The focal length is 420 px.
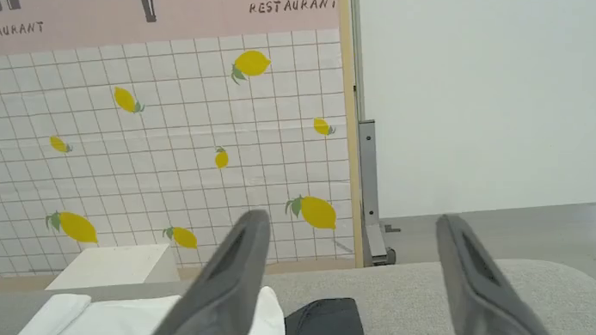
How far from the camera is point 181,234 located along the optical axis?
107.7 centimetres

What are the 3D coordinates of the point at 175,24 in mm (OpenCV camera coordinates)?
(-245, -288, 891)

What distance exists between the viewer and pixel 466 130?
1080 mm

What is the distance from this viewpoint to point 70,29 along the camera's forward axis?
91.3 centimetres

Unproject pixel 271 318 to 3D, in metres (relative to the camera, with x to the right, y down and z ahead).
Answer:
(-0.027, 0.154, 0.427)

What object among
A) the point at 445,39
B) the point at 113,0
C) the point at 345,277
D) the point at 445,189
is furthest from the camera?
the point at 445,189

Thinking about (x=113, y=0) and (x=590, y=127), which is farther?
(x=590, y=127)

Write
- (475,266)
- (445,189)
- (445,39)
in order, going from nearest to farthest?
(475,266)
(445,39)
(445,189)

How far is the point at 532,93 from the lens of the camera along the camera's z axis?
103.0 cm

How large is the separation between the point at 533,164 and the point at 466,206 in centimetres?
21.2

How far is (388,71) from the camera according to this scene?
1045 millimetres

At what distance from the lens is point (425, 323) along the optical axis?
40.5 cm

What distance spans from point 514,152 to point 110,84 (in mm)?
1002

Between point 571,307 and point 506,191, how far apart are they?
785 millimetres

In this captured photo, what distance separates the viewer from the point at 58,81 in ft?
3.136

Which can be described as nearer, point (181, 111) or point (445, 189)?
point (181, 111)

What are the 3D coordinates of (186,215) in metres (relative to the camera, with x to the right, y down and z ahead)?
(-0.270, 0.119, 1.054)

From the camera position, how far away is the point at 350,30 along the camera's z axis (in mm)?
864

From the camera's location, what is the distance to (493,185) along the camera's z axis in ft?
3.705

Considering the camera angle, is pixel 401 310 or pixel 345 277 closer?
pixel 401 310

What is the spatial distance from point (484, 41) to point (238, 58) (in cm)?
58.7

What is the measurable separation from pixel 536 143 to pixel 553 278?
2.379 ft

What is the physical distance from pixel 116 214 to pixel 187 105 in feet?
1.135
